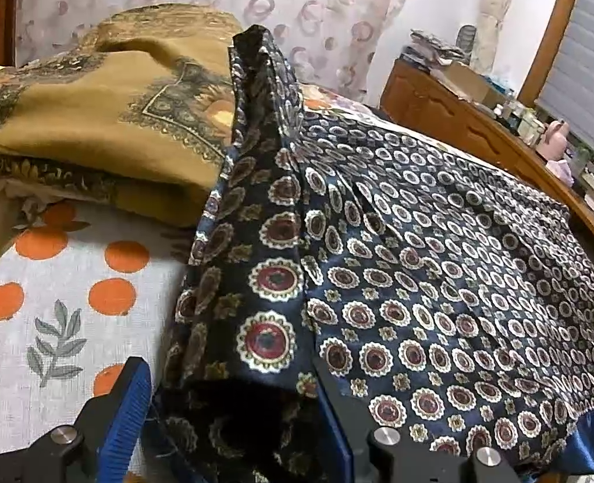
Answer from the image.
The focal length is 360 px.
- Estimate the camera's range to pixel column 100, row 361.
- ~10.9 cm
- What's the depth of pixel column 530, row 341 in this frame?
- ~19.9 cm
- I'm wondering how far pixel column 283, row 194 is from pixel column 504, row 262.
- ~22.9 cm
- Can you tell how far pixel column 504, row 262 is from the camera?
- ~26.1 cm
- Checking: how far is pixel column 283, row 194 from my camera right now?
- ~11.8 cm
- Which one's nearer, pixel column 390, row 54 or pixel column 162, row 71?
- pixel column 162, row 71
